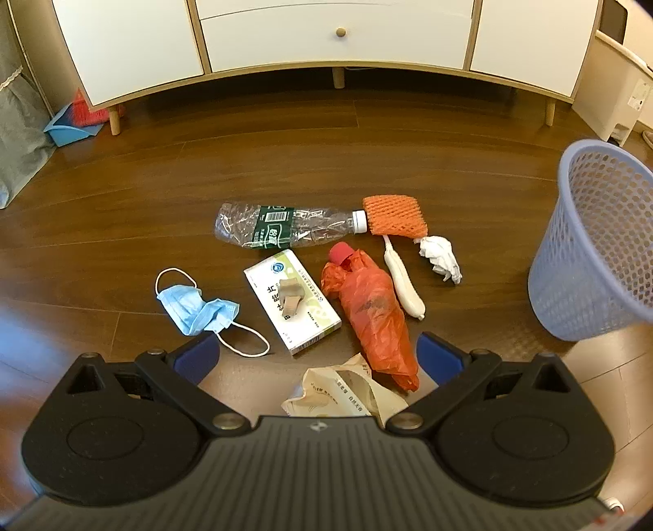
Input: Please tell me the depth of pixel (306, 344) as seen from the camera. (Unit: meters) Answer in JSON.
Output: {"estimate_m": 0.357}
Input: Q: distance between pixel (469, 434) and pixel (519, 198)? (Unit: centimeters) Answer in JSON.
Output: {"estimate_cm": 60.1}
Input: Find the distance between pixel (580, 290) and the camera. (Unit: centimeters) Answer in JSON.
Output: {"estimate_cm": 26.2}
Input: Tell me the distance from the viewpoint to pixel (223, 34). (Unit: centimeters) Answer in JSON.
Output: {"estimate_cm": 50.8}
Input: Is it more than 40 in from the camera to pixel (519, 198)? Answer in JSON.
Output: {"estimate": false}
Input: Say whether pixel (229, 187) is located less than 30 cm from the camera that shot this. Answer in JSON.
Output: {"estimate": false}
